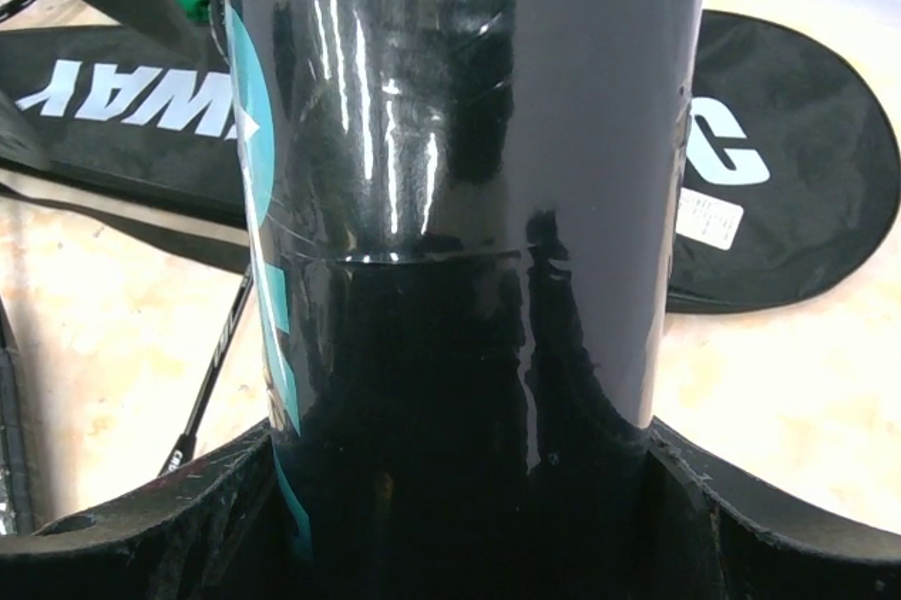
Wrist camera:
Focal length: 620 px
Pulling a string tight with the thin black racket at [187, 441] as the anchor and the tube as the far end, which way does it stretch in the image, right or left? Right
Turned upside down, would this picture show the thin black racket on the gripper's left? No
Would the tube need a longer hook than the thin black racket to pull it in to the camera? No
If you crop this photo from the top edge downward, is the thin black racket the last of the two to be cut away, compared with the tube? Yes
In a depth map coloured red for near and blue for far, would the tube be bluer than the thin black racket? No
